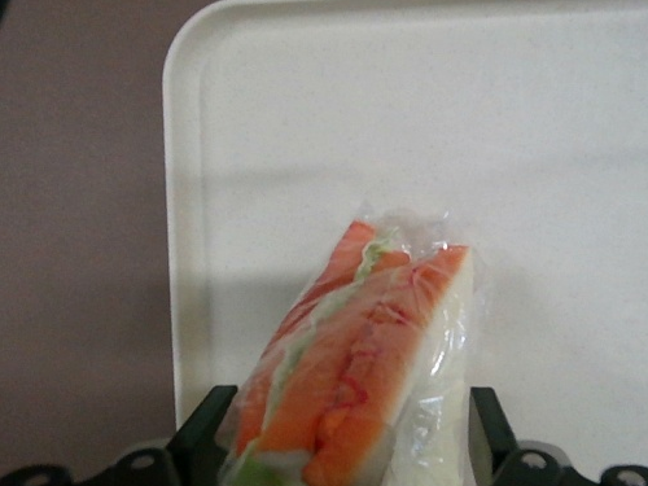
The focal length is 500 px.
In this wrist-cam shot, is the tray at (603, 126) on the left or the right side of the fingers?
right
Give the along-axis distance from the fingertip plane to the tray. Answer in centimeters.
5.1
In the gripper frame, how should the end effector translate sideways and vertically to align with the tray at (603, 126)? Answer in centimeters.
9.5 to the right, 9.1 up
